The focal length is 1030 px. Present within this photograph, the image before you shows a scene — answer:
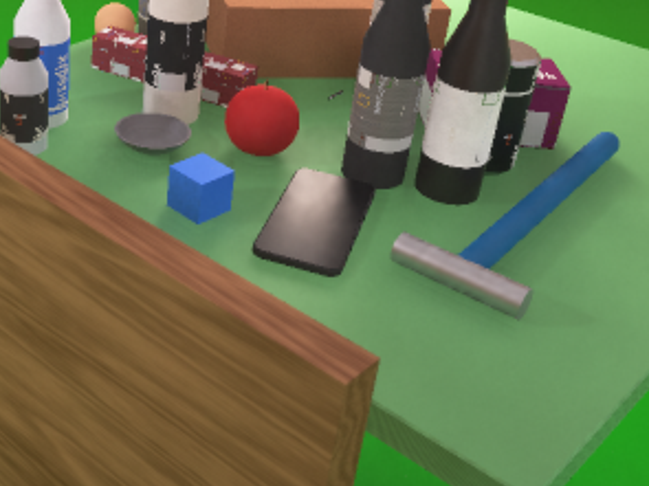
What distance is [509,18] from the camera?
1450 mm

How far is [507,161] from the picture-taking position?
1.052 metres

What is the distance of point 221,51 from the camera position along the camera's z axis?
3.819 feet

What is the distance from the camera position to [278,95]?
0.995m

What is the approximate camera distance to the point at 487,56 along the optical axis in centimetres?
92.2

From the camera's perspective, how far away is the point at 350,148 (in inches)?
39.20

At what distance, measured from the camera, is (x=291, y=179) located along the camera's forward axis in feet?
3.219

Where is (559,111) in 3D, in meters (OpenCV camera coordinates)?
(0.233, -0.136, 1.100)

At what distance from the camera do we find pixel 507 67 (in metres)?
0.935

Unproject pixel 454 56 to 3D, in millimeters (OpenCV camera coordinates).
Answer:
(112, -165, 930)

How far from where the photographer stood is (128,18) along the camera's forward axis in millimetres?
1185
